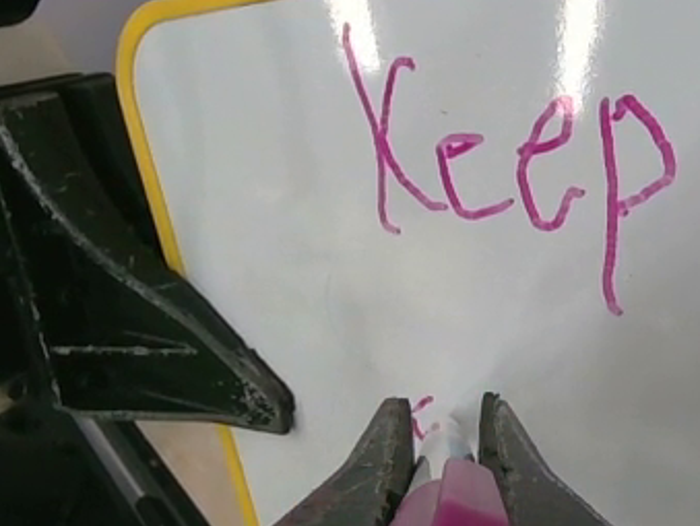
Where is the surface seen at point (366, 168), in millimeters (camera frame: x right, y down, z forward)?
(5, -23, 202)

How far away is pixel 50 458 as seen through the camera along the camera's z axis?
45.9cm

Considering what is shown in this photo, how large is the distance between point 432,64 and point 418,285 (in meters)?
0.06

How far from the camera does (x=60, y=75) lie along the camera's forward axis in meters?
0.28

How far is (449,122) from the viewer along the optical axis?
0.18m

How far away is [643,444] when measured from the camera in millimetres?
177

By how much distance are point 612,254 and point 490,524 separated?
0.10 metres

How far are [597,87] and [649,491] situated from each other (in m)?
0.09

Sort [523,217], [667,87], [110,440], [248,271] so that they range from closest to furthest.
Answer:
[667,87], [523,217], [248,271], [110,440]

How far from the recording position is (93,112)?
26.3 centimetres

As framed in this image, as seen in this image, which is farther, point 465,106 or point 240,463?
point 240,463

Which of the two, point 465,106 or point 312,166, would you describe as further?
point 312,166

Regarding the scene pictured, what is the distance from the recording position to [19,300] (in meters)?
0.27

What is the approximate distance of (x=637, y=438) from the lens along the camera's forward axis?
0.18 metres

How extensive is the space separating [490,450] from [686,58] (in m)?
0.08

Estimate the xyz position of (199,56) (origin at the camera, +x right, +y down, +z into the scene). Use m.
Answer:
(-0.039, -0.054, 0.224)

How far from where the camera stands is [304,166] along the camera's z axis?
0.704 ft

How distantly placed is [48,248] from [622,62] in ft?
0.60

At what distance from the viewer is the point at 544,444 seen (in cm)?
19.5

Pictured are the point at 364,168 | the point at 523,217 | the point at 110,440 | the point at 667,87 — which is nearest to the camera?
the point at 667,87

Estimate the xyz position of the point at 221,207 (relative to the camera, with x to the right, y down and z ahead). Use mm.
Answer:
(-35, -16, 239)

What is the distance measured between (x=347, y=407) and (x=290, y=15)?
10.7cm

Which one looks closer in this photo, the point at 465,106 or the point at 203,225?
the point at 465,106
